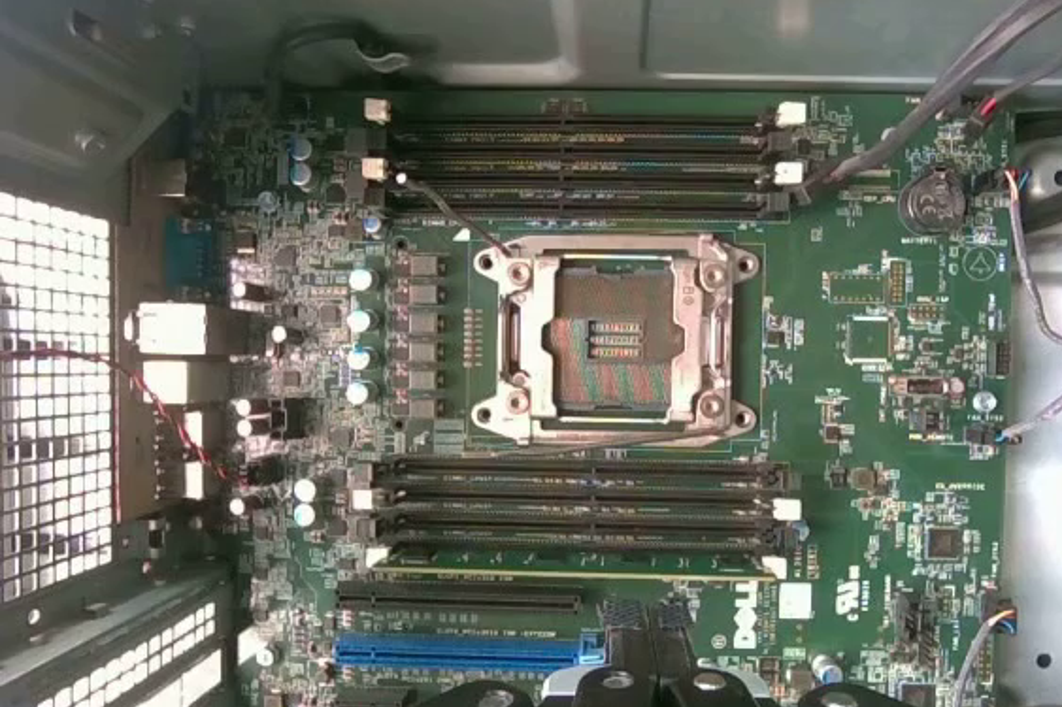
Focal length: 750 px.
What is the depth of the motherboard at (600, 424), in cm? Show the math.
Physical size: about 29.0 cm
Opposite edges: (215, 431), (1001, 417)
Size in the image = sqrt((1001 - 215)^2 + (431 - 417)^2) = 786 px
Distance from the camera = focal length * physical size / size in the image = 750 * 29.0 / 786 = 27.7 cm
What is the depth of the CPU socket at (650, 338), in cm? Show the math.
Physical size: about 8.4 cm
Opposite edges: (499, 337), (733, 340)
Size in the image = sqrt((733 - 499)^2 + (340 - 337)^2) = 234 px
Distance from the camera = focal length * physical size / size in the image = 750 * 8.4 / 234 = 26.9 cm
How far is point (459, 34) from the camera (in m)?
0.242
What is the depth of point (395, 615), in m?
0.279
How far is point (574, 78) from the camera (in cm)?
26.7
